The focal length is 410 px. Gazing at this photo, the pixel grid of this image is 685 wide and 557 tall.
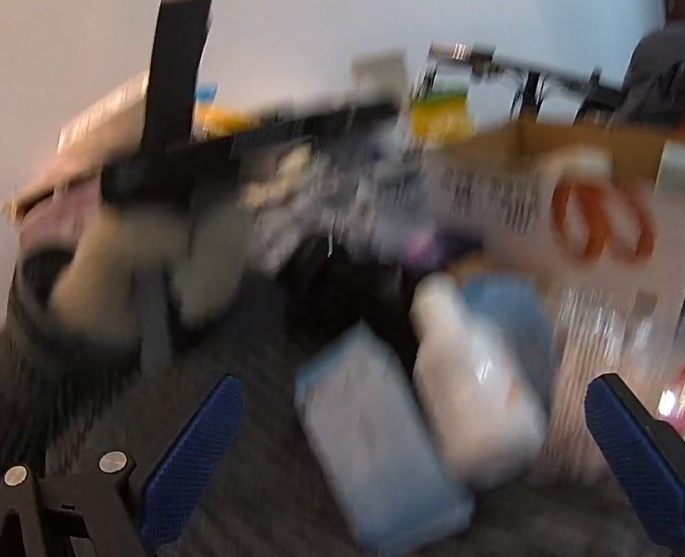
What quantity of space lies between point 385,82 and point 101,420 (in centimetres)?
51.4

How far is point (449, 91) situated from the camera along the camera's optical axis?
587 millimetres

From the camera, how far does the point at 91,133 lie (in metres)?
0.56

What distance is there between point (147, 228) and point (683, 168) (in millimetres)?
332

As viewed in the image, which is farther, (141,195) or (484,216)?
(484,216)

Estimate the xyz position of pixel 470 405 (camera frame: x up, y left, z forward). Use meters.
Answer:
(-0.046, -0.044, 0.137)

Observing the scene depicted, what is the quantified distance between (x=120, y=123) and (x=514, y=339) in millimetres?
650

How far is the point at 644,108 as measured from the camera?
528mm

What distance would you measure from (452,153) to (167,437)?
299 mm

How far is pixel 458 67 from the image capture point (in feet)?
2.62

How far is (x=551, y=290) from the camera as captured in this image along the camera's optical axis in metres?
0.23

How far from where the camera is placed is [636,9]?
1.89 metres

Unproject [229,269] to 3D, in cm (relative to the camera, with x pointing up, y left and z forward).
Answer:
(0.5, 6.7, 23.8)

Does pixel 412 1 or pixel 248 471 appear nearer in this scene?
pixel 248 471

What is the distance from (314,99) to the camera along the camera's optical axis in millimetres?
952

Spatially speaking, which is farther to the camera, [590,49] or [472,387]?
[590,49]

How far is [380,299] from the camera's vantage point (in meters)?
0.20
